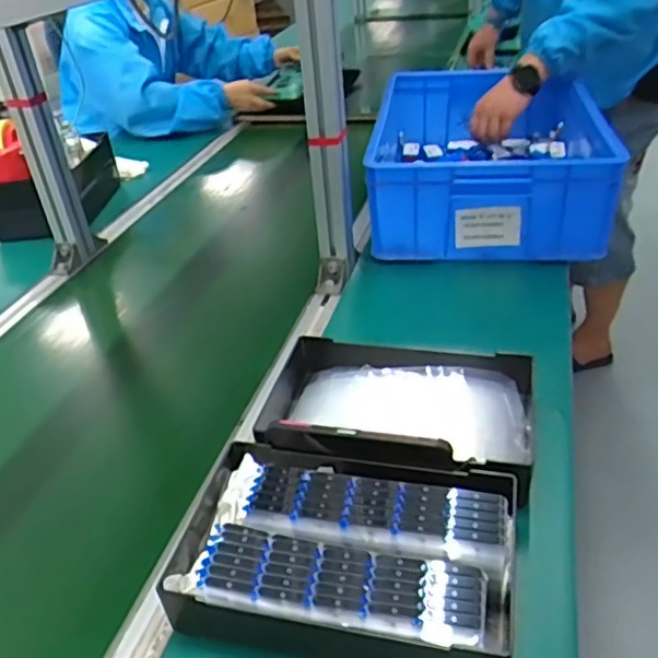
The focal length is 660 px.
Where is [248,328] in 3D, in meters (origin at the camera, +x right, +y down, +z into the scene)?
(-0.235, -0.002, 1.925)

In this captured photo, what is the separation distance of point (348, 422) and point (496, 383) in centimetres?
15.7

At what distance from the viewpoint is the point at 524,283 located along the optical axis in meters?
0.916

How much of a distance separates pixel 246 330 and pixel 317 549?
57.37 inches

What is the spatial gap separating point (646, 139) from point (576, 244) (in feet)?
2.188

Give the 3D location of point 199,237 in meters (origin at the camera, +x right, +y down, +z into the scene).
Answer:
(-0.326, -0.230, 1.658)

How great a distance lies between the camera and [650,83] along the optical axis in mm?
1393

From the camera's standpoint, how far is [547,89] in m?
1.188

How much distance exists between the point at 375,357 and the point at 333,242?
0.801ft

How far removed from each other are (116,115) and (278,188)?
433 mm

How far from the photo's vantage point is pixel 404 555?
0.491 metres

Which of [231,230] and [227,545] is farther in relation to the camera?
[231,230]

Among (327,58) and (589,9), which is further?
(589,9)

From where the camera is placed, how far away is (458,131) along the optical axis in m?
1.262

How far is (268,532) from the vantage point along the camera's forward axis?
51.1 centimetres

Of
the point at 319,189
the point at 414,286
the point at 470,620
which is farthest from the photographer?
the point at 414,286

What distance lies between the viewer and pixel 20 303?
97.4 cm

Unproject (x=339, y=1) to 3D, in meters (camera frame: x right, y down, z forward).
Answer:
(0.039, -1.218, 2.447)

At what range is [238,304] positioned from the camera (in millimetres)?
1915

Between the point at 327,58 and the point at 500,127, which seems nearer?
the point at 327,58

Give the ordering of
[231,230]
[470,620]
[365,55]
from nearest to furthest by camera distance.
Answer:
[470,620]
[231,230]
[365,55]

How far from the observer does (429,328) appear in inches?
35.95

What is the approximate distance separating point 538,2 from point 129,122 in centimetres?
93.2
